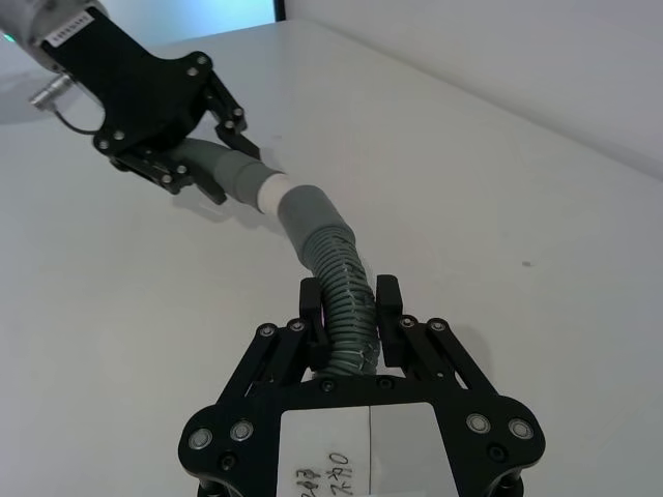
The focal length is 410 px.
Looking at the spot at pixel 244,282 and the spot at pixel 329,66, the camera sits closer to the spot at pixel 244,282.
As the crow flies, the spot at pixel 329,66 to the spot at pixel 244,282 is 32.6 cm.
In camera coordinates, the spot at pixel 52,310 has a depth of 28.0 cm.
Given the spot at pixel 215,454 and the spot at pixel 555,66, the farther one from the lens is the spot at pixel 555,66.
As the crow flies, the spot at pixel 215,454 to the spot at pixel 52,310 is 24.4 cm.
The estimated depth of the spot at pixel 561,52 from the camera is 34.5 cm.
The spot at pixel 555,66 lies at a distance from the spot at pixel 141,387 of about 41.0 cm.
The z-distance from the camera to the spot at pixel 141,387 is 23.3 cm.
